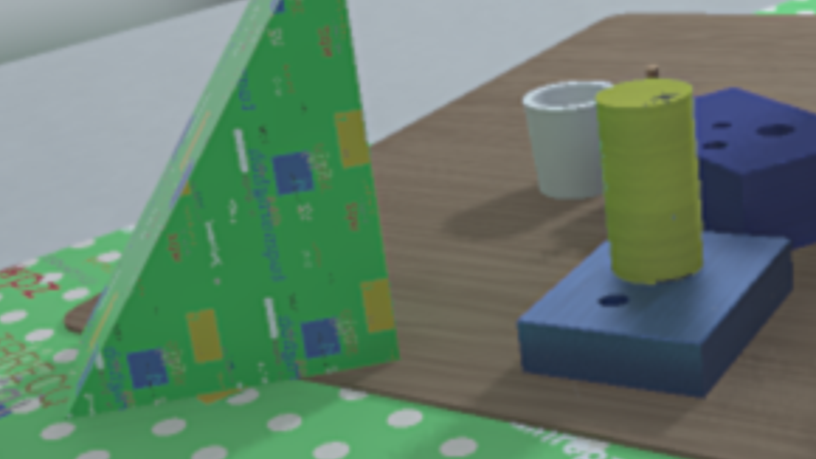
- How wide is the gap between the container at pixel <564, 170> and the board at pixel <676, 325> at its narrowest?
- 3 inches.
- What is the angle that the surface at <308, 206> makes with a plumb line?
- 0°.
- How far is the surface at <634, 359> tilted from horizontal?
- 90°.
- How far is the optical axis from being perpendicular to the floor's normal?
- 20°.
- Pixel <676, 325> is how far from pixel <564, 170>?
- 6 inches.
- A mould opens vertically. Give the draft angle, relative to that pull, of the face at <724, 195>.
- 0°.
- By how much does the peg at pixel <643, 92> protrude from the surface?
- 2 inches.
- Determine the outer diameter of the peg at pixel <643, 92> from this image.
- 1 inch.
